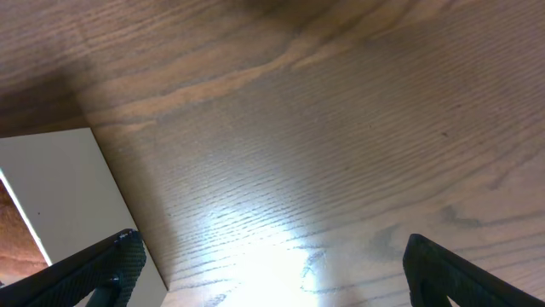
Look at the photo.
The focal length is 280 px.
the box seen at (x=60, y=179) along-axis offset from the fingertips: 0.104 meters
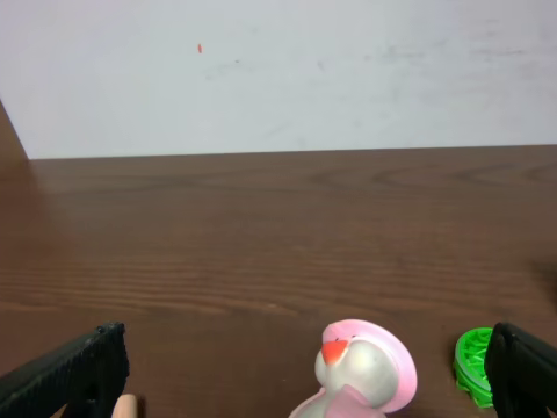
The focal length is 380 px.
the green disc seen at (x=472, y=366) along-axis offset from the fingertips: 0.106 meters
